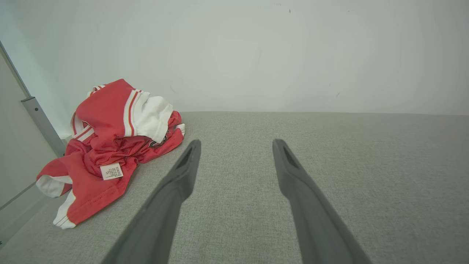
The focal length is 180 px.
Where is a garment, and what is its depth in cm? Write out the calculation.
Position in the image: (129, 129)
Opposite edges: (46, 194), (158, 96)
Span in the image = sqrt((158 - 46)^2 + (194 - 96)^2) = 149 px
Real span ≈ 25.3 cm
Depth = focal length * real span / span in the image = 180 * 25.3 / 149 = 30.6 cm
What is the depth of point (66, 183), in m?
0.278
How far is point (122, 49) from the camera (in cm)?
59.5
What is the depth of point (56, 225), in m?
0.214
